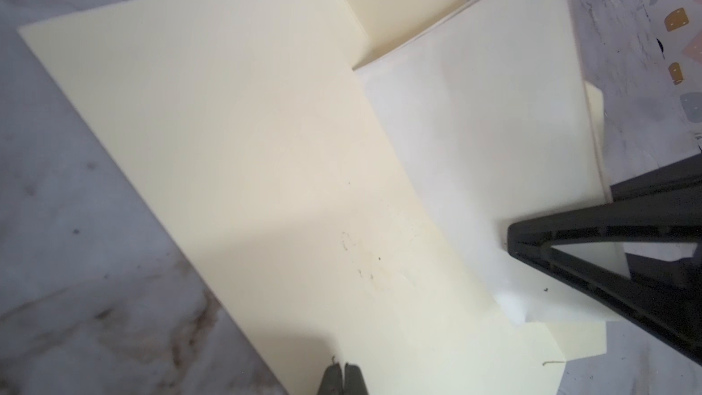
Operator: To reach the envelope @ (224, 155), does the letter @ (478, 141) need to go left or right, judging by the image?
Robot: Left.
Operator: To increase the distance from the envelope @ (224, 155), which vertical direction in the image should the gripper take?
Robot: Down.
